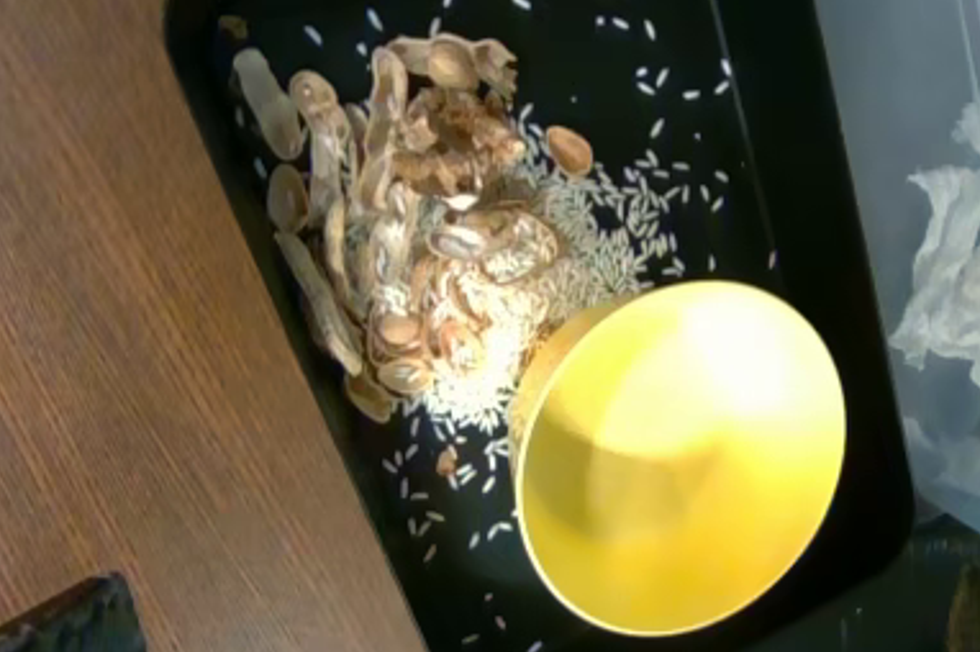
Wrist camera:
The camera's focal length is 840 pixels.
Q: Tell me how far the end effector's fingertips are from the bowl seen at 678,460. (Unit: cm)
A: 22.3
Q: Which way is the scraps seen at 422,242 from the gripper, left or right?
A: left
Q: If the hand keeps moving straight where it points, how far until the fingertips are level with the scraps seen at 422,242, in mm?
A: 177
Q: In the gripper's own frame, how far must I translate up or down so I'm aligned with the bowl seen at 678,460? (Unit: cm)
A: down: 11.2
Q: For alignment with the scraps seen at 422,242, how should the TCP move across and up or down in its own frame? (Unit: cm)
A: left: 4.1, down: 2.2
